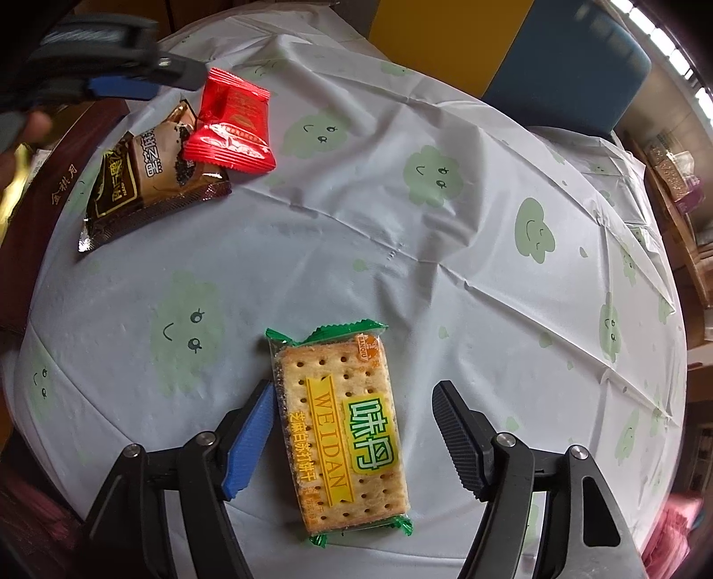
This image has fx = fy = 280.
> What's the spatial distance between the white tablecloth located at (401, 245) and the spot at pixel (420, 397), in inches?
3.4 in
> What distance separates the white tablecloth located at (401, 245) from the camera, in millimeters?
156 mm
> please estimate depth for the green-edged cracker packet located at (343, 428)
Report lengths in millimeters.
108 mm
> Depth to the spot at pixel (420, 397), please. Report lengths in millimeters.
134 mm
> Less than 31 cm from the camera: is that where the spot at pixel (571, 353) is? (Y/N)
Y
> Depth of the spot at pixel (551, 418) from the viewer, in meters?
0.141 m
